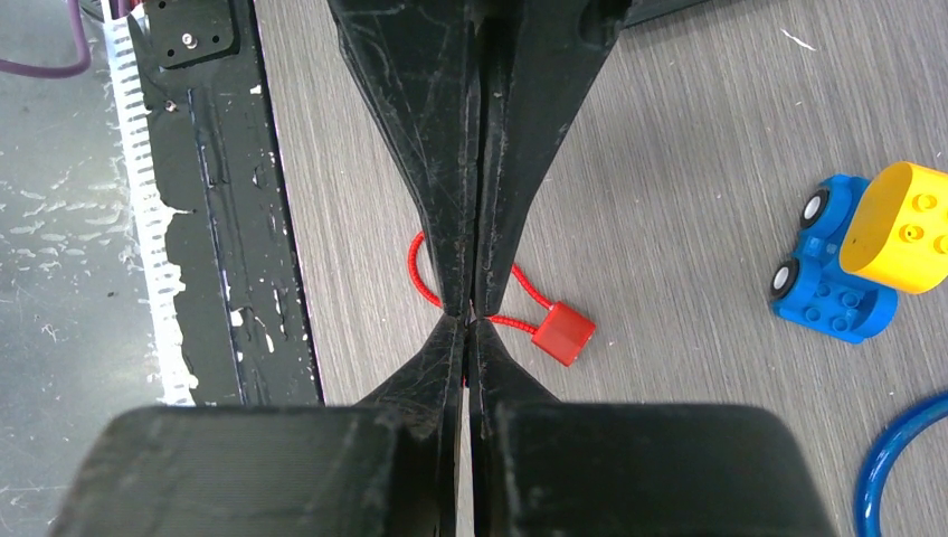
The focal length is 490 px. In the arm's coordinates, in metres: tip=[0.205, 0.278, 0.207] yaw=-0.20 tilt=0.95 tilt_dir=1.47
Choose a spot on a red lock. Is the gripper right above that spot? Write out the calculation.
Red lock: at (563, 332)
Spot straight below the gripper: (510, 310)
Gap right in the picture ~ 0.037 m
Gap up in the picture ~ -0.014 m
Picture right, in the arm's axes = (cos(yaw), sin(yaw)) = (cos(-0.20), sin(-0.20)) = (0.980, -0.199)
Picture up, in the arm's axes = (-sin(yaw), cos(yaw)) = (0.199, 0.980)
Move = gap right * picture right + gap up * picture up = 0.037 * (0.980, -0.199) + (-0.014) * (0.199, 0.980) = (0.033, -0.021) m
Target = tip + move = (0.205, 0.278) + (0.033, -0.021) = (0.238, 0.257) m
Distance to move = sqrt(0.033**2 + (-0.021)**2) = 0.039 m
Lined up (within 0.02 m)? 0.039 >= 0.02, so no
